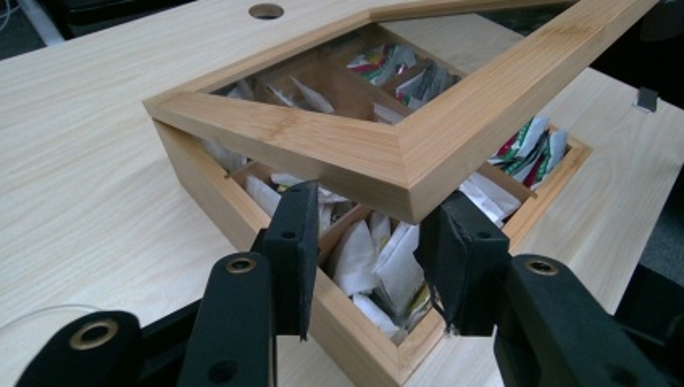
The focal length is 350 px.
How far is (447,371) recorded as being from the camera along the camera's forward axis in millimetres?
227

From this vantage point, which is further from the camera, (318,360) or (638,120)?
(638,120)

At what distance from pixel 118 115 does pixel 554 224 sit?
1.391 feet

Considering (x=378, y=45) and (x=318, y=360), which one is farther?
(x=378, y=45)

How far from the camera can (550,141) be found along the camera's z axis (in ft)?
0.85

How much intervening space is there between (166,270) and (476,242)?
0.806ft

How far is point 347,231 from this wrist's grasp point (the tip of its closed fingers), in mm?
99

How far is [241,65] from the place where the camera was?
0.27 meters

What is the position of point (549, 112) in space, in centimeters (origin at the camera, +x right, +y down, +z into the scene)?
(23.8, -9.4, 40.0)

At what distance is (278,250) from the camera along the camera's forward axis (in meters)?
0.07

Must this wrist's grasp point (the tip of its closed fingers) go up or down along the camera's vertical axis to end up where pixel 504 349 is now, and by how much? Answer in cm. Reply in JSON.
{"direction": "down", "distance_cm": 2.3}

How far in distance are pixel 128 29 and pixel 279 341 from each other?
435 mm

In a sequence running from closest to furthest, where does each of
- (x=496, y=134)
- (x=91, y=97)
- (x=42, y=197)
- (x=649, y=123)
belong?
(x=496, y=134) < (x=42, y=197) < (x=91, y=97) < (x=649, y=123)

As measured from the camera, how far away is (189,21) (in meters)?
0.46

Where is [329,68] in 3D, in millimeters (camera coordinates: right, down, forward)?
(-11, -110, 307)

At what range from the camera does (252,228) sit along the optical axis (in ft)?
0.65

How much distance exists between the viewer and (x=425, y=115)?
0.328 ft

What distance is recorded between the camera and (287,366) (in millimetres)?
222

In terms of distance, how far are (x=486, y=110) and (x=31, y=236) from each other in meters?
0.33

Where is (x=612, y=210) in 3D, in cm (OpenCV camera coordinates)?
(24.9, 1.6, 32.0)

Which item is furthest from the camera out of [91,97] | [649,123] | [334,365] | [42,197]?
[649,123]

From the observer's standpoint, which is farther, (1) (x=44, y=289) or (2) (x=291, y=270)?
(1) (x=44, y=289)

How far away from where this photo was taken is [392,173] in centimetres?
8.2

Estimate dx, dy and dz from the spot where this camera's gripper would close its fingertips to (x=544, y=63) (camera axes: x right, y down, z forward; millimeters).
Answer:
(61, -53, 8)

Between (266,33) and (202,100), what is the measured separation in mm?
302

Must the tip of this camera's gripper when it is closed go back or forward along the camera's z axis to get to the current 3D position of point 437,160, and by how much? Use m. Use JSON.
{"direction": "back", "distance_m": 0.031}

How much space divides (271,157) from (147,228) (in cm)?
18.8
